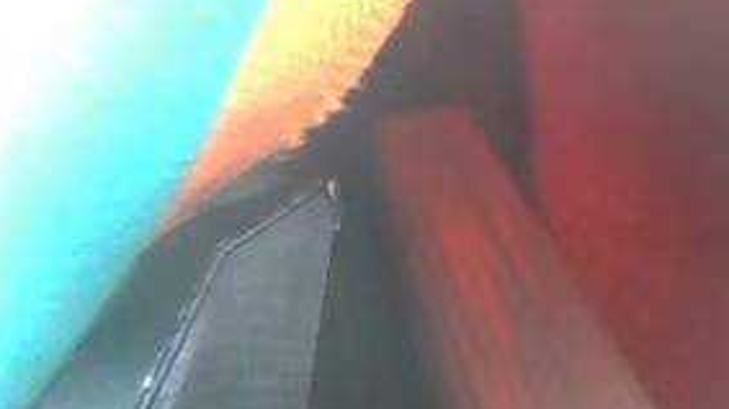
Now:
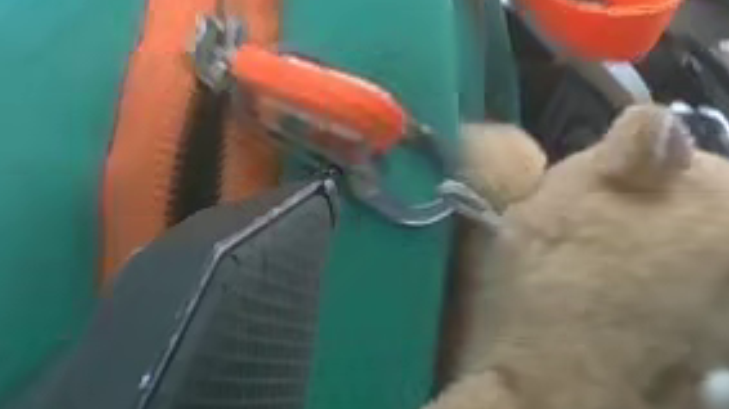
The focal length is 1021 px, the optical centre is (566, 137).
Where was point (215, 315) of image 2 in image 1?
on the gripper
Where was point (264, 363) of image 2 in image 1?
on the gripper
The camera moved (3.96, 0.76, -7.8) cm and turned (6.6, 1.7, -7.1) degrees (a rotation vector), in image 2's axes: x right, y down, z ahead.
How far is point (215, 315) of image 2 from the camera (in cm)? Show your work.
Match in image 1: it moves with the camera, so can't triangulate
Estimated depth: about 7.1 cm
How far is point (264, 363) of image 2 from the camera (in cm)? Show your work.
Match in image 1: it moves with the camera, so can't triangulate
Estimated depth: about 8.2 cm
